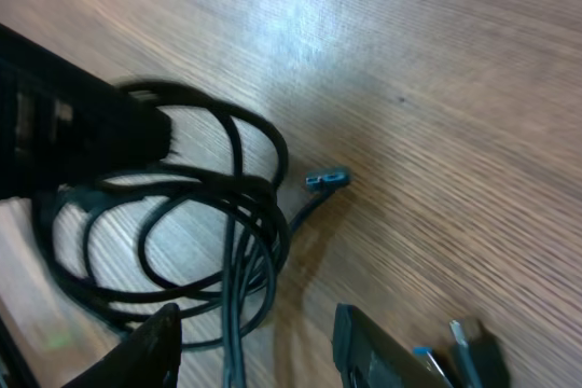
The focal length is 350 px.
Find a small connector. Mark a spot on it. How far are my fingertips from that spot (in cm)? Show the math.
Where the fingertips would meet: at (261, 321), depth: about 9.5 cm
Small connector: at (332, 178), depth: about 20.1 cm
Ahead = object depth - fingertip depth = 20.1 - 9.5 = 10.6 cm
Right of the fingertips: about 4.0 cm
Down from the fingertips: about -4.3 cm
Total distance = sqrt(ahead^2 + right^2 + down^2) = sqrt(10.6^2 + 4.0^2 + (-4.3)^2) = 12.1 cm
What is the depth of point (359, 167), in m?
0.20
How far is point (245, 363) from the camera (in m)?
0.23
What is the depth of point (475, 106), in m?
0.17
